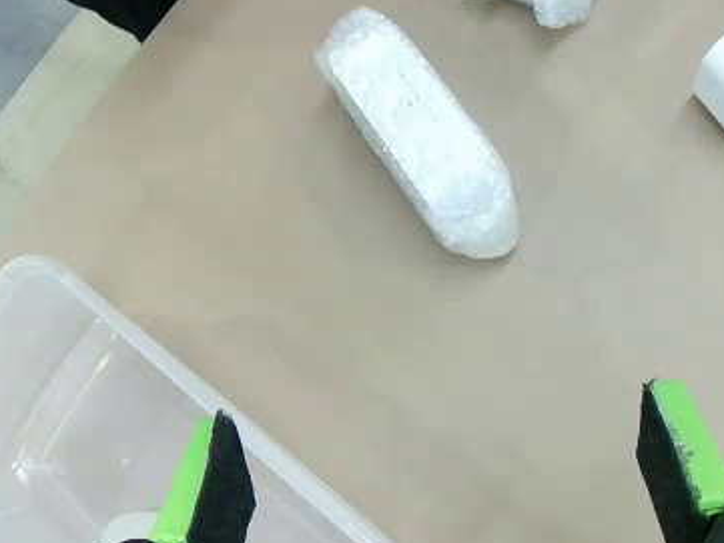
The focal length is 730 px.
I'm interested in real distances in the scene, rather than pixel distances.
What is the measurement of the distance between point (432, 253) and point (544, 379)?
112 millimetres

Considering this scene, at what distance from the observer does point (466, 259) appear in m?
0.476

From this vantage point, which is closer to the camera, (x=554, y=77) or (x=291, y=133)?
(x=554, y=77)

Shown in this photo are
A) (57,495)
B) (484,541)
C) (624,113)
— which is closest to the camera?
(484,541)

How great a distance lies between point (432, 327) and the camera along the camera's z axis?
1.551 feet

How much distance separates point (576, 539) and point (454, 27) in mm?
368

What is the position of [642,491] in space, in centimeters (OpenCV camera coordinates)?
(17.5, 14.2, 42.0)

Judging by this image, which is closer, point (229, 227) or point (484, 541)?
point (484, 541)

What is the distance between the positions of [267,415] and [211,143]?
0.208m

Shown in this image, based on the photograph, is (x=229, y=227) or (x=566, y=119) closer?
(x=566, y=119)

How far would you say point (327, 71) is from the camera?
44.3cm

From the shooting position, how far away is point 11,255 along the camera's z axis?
1.857ft

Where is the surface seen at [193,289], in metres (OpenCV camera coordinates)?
(-0.123, 0.014, 0.519)

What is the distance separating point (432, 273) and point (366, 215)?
0.205 feet

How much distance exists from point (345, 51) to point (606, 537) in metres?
0.350

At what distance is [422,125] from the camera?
0.418m

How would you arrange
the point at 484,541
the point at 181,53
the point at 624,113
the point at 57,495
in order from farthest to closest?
the point at 181,53
the point at 57,495
the point at 624,113
the point at 484,541

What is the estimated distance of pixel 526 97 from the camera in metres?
0.487

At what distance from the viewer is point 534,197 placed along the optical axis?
0.473m

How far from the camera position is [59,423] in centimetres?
52.8

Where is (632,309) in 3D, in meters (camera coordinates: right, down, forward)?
(0.173, 0.026, 0.443)

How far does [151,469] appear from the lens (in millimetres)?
504

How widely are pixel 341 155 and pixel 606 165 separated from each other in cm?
18.6
